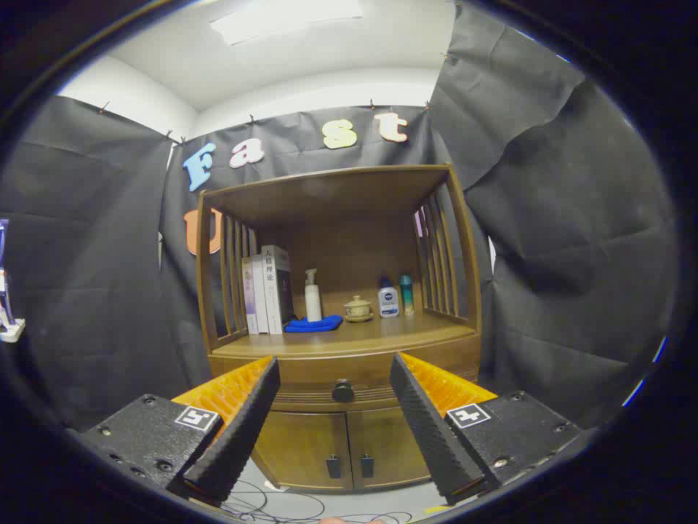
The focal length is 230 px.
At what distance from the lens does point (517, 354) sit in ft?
2.321

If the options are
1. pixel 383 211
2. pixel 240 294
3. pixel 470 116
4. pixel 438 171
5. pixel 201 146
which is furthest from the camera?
pixel 201 146

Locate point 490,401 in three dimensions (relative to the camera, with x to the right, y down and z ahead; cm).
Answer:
(6.3, 6.8, 6.9)

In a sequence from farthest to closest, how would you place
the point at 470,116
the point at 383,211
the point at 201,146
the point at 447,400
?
the point at 201,146 > the point at 470,116 > the point at 383,211 > the point at 447,400

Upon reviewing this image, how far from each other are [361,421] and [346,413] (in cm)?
3.8

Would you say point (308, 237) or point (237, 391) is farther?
point (308, 237)

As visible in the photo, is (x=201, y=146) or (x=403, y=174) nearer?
(x=403, y=174)

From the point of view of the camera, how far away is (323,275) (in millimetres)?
753

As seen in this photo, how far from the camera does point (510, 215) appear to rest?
82.7cm

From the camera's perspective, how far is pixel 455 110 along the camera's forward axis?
1016 millimetres

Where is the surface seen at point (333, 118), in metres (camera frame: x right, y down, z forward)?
(-0.094, -1.195, 1.397)

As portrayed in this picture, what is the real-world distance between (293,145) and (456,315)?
1.435 metres

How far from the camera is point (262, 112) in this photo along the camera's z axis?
1.461m

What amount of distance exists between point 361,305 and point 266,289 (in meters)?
0.272

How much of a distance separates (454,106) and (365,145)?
692 millimetres

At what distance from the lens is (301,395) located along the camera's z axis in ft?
1.180

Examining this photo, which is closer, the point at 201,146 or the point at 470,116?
the point at 470,116

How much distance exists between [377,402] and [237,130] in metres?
1.901

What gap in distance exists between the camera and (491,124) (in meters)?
0.767

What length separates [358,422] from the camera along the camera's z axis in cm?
34.1

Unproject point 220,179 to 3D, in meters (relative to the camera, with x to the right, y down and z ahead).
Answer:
(-0.766, -0.580, 1.178)

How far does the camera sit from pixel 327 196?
0.562m

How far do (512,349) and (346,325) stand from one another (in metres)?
0.754
